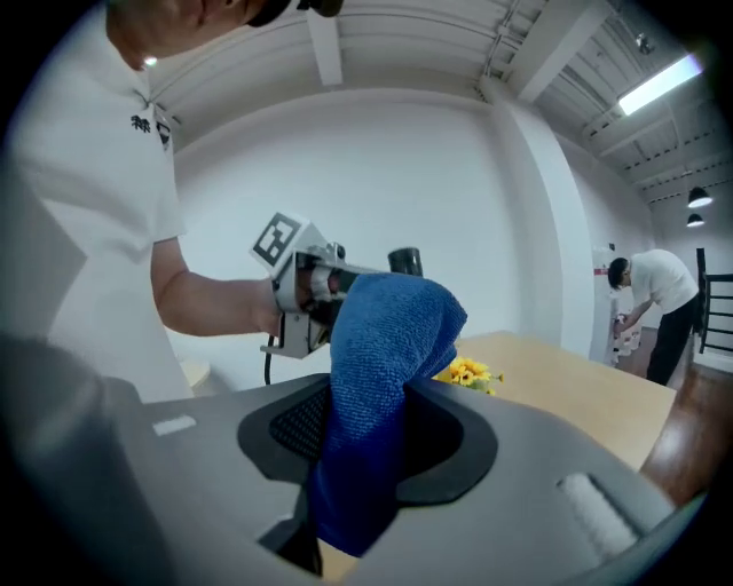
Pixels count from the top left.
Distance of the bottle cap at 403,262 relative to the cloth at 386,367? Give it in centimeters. 11.1
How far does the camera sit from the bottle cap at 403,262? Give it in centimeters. 16.8
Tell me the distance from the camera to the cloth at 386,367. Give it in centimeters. 8.3
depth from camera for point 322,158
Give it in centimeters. 91.9
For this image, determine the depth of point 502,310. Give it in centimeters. 97.6
